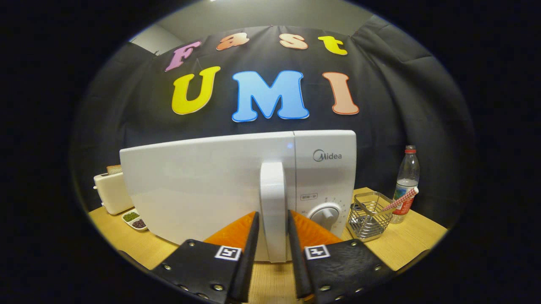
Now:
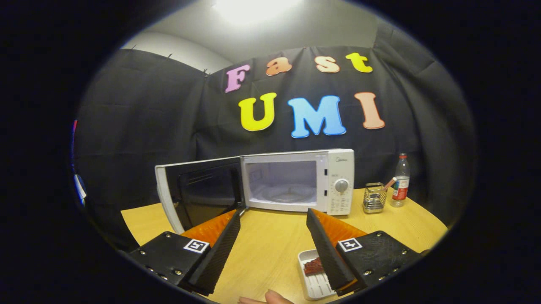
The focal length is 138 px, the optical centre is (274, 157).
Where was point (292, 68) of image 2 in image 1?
[248, 42]
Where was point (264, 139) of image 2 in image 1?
[197, 125]
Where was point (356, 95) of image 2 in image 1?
[324, 74]
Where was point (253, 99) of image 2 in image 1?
[191, 76]
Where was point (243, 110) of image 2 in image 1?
[177, 89]
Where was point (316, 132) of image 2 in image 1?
[267, 115]
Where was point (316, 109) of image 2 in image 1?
[270, 86]
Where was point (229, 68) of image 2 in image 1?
[179, 46]
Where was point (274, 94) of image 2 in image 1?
[218, 68]
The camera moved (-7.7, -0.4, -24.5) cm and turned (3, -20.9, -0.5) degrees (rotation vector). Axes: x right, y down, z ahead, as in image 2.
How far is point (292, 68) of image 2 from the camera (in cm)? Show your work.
In image 1: (248, 42)
Lens distortion: too large to triangulate
Depth ≈ 85.5 cm
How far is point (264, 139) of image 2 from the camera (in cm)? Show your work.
In image 1: (197, 125)
Lens distortion: too large to triangulate
Depth ≈ 90.9 cm
